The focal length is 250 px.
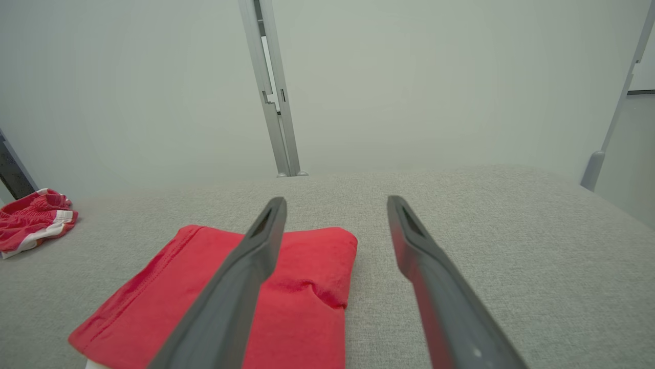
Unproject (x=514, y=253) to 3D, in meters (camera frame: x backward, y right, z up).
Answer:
(-0.261, 0.198, -0.075)

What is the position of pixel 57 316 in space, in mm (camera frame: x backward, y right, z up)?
(-253, -288, -143)

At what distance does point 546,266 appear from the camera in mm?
243

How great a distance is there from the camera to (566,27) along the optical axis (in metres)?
0.608

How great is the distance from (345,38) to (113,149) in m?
0.833

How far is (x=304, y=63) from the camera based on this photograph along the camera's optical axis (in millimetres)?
691

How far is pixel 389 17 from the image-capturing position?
0.628m

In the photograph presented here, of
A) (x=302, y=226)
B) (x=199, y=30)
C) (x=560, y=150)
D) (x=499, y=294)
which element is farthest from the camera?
(x=560, y=150)

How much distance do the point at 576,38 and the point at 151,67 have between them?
3.795ft

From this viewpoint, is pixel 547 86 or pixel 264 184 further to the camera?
pixel 547 86

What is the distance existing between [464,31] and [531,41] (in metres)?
0.180

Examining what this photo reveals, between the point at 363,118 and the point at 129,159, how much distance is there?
31.28 inches

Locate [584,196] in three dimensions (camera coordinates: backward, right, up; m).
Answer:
(-0.354, 0.376, -0.019)

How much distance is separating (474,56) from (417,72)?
149 mm

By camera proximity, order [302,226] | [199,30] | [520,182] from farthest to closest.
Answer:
[199,30] > [520,182] > [302,226]

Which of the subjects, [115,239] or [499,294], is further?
[115,239]

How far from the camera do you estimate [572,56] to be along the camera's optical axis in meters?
0.635

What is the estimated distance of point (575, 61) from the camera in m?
0.639

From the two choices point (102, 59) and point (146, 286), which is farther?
point (102, 59)

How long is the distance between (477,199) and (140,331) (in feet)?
1.338

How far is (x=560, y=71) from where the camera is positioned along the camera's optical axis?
2.147 ft

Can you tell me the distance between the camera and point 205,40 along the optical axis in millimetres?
678

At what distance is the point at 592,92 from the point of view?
0.669m
